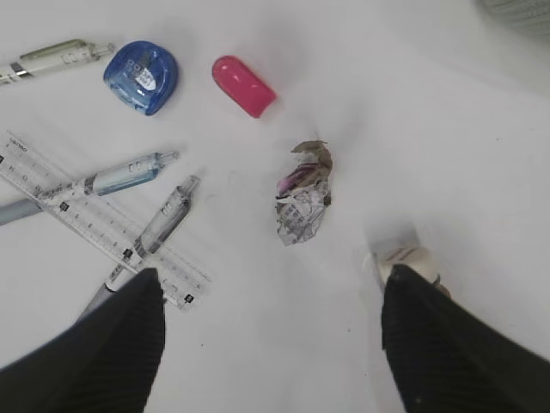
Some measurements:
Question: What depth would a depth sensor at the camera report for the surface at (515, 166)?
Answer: 26.9 centimetres

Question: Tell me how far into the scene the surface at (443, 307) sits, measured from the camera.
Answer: 9.2 centimetres

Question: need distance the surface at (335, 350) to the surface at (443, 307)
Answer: 22.2 centimetres

